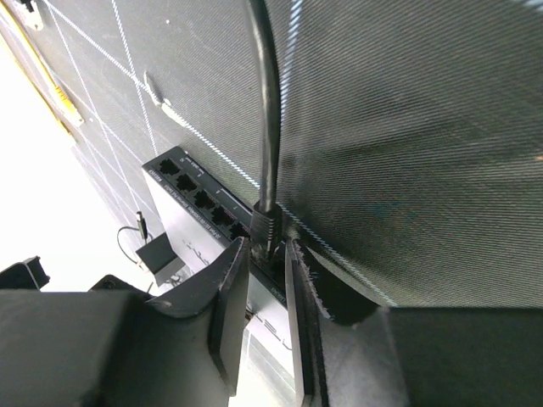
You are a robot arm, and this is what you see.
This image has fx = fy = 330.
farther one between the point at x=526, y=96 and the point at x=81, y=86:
point at x=81, y=86
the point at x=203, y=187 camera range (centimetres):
18
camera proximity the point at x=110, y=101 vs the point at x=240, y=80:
point at x=240, y=80
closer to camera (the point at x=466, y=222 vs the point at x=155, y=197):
point at x=466, y=222
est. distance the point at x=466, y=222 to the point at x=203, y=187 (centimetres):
13
